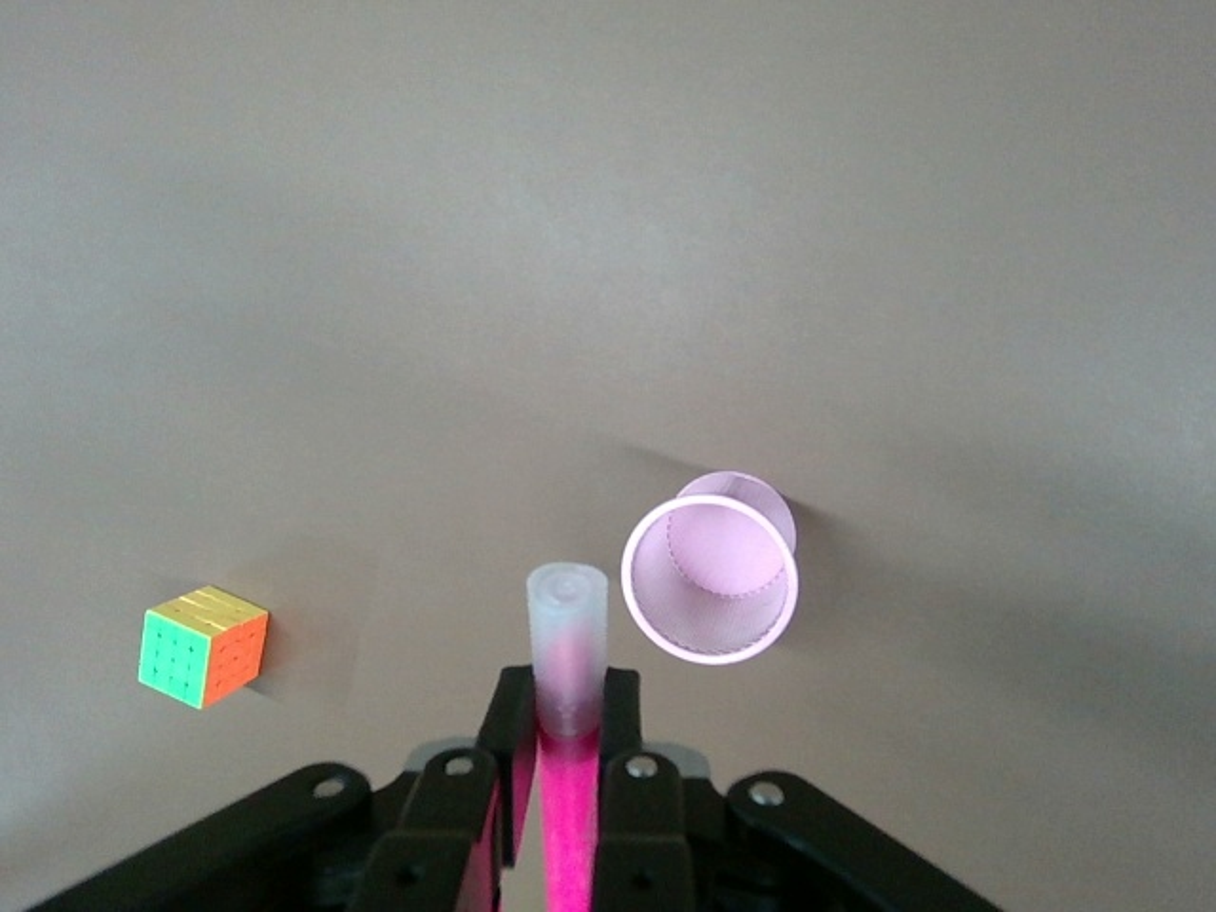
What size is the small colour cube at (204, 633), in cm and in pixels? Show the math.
Actual span ≈ 9.5 cm
Edges: (194, 707), (211, 585)
Span in pixels = √((211 - 194)² + (707 - 585)²) = 123 px
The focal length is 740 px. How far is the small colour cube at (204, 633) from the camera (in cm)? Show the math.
Distance from the camera = focal length × actual span / span in pixels = 740 × 9.5 / 123 = 57.2 cm
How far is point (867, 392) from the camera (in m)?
0.43
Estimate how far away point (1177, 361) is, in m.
0.39
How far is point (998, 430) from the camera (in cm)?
41.5
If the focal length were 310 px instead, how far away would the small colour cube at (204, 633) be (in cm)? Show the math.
Distance from the camera = focal length × actual span / span in pixels = 310 × 9.5 / 123 = 23.9 cm
